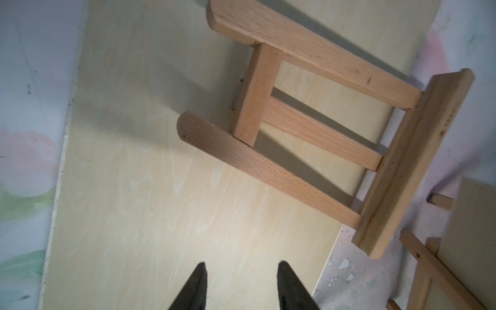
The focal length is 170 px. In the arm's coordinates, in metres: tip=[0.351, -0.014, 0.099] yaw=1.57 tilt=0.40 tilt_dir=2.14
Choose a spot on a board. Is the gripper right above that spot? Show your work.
Board: pixel (155, 210)
Where the gripper would land: (214, 199)
Offset right in the picture ≈ -0.052 m
Offset up in the picture ≈ -0.003 m
Picture right, in the arm's axes = (cos(yaw), sin(yaw)) = (cos(1.57), sin(1.57)) = (0.001, 1.000)
Picture up, in the arm's axes = (-sin(yaw), cos(yaw)) = (-1.000, 0.001)
Move = offset right × picture right + offset up × picture up = -0.052 × (0.001, 1.000) + (-0.003) × (-1.000, 0.001) = (0.003, -0.052) m
Target = tip + move = (0.351, -0.014) + (0.003, -0.052) = (0.354, -0.066) m
Distance to move = √(0.003² + (-0.052)²) = 0.052 m
Lined up (within 0.02 m)? 0.052 ≥ 0.02, so no
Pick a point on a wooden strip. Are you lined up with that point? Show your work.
Wooden strip: pixel (197, 131)
Where the gripper would land: (214, 199)
Offset right in the picture ≈ -0.015 m
Offset up in the picture ≈ 0.063 m
Picture right, in the arm's axes = (cos(yaw), sin(yaw)) = (cos(1.57), sin(1.57)) = (0.001, 1.000)
Picture up, in the arm's axes = (-sin(yaw), cos(yaw)) = (-1.000, 0.001)
Move = offset right × picture right + offset up × picture up = -0.015 × (0.001, 1.000) + 0.063 × (-1.000, 0.001) = (-0.063, -0.015) m
Target = tip + move = (0.351, -0.014) + (-0.063, -0.015) = (0.288, -0.029) m
Distance to move = √((-0.063)² + (-0.015)²) = 0.065 m
Lined up (within 0.02 m)? 0.065 ≥ 0.02, so no
